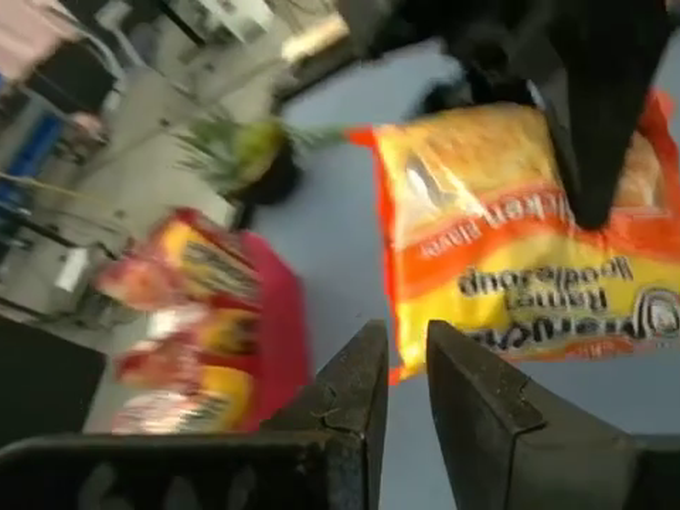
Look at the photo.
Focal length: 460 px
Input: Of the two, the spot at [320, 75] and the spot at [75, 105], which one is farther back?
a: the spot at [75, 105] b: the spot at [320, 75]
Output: a
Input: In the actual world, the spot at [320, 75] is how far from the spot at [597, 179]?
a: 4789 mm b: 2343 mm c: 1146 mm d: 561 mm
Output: d
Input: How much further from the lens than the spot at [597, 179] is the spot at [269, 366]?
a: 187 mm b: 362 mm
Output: a
